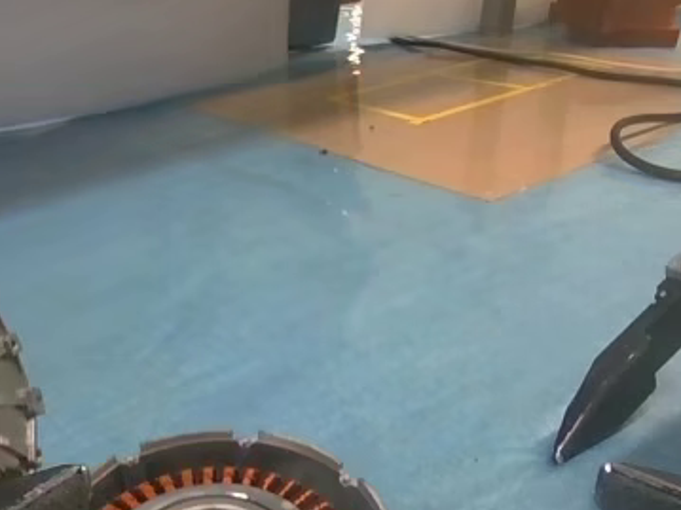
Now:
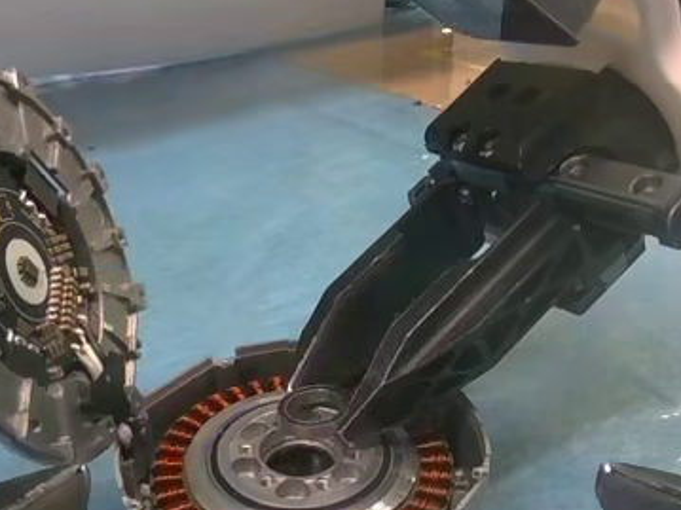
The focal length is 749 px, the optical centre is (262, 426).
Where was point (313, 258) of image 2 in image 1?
[223, 325]
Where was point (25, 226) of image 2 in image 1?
out of view
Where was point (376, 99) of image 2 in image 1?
[282, 149]
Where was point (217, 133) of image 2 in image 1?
[125, 192]
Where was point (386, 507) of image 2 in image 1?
out of view
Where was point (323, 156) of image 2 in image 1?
[231, 213]
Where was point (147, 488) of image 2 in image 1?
out of view
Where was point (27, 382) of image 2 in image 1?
out of view
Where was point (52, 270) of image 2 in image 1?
out of view
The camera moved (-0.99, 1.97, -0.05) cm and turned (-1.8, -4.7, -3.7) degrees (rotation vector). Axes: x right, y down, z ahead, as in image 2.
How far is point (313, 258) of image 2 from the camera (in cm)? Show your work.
In image 1: (223, 325)
Lens distortion: small
With the camera's turn undone = (223, 325) rotated by (1.8, 4.7, 3.7) degrees = (292, 301)
Disparity in y = 301 - 258 = 43 px
Pixels from centre = 301 - 426 = -125 px
Depth = (focal length × move down - pixels from centre × move ahead) / disparity = (749 × 1.97 - (-125) × (-0.05)) / 43 = (1475.53 - 6.25) / 43 = 1469.28 / 43 = 34.2 cm
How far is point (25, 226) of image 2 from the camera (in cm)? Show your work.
In image 1: out of view, so can't triangulate
Depth by eye ≈ 17.4 cm
